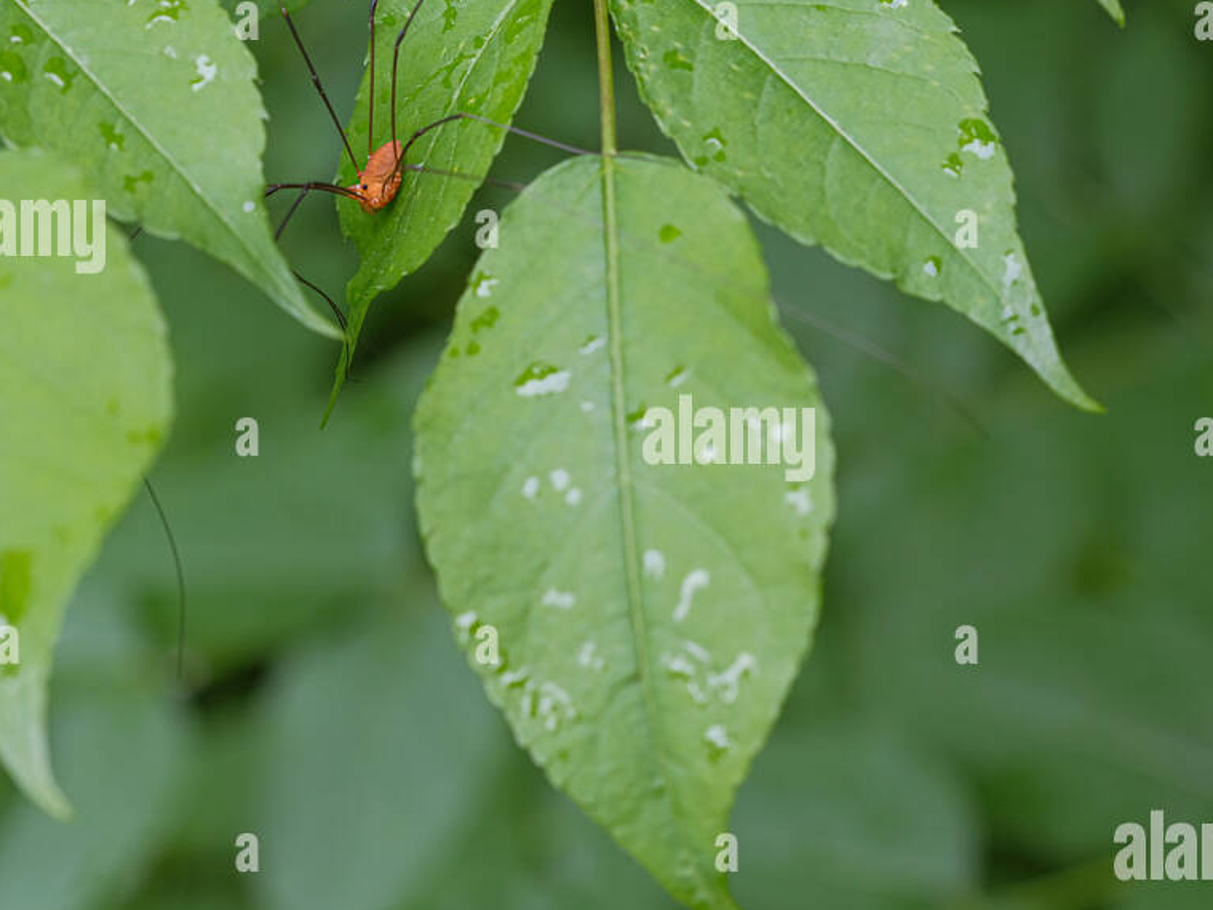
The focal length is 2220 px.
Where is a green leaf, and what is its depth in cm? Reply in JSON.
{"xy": [612, 530], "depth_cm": 19.9}
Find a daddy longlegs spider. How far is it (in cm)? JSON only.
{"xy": [395, 149], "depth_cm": 21.4}
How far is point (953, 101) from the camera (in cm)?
20.6
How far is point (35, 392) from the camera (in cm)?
19.2
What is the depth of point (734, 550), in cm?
19.7
